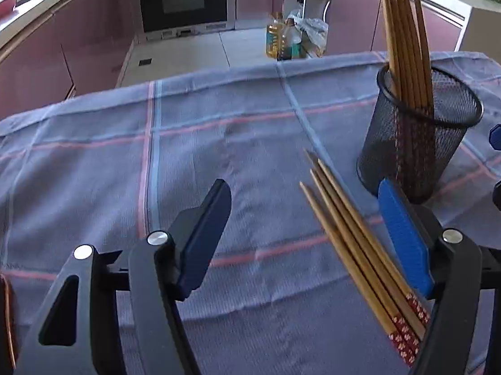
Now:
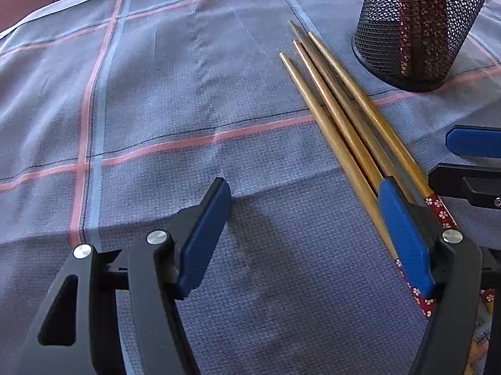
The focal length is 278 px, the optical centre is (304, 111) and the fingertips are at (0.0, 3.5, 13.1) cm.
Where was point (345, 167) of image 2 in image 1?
[353, 275]
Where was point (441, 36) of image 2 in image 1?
[430, 162]
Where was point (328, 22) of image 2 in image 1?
[337, 145]
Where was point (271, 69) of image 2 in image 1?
[294, 197]
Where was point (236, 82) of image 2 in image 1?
[267, 209]
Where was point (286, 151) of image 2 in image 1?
[309, 264]
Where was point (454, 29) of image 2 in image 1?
[441, 155]
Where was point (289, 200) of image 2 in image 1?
[313, 298]
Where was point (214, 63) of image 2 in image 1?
[247, 191]
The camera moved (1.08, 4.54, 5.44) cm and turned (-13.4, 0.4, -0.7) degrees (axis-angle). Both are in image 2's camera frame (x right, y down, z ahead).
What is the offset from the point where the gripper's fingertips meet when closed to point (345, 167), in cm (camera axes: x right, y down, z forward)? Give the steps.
Match in image 1: (353, 275)
Lens distortion: too large to triangulate
Estimated depth ~ 13.8 cm
Right of the camera = (x - centre x) * depth / focal length = (345 - 304) * 13.8 / 278 = 2.0 cm
Down from the camera = (y - centre y) * depth / focal length = (167 - 111) * 13.8 / 278 = 2.8 cm
Offset = (right, down, depth) - fingertips = (2.0, 2.8, 13.8) - (0.0, 3.5, 13.1) = (2.0, -0.7, 0.7) cm
If I closed now, would that point be between the fingertips? maybe
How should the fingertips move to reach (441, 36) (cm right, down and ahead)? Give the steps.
Match in image 1: (430, 162)
Lens distortion: too large to triangulate
Estimated depth ~ 15.5 cm
Right of the camera ~ 8.6 cm
Down from the camera ~ -4.7 cm
Offset = (right, down, depth) - fingertips = (8.6, -4.7, 15.5) - (0.0, 3.5, 13.1) = (8.6, -8.2, 2.4) cm
If I closed now, would that point be between the fingertips? no
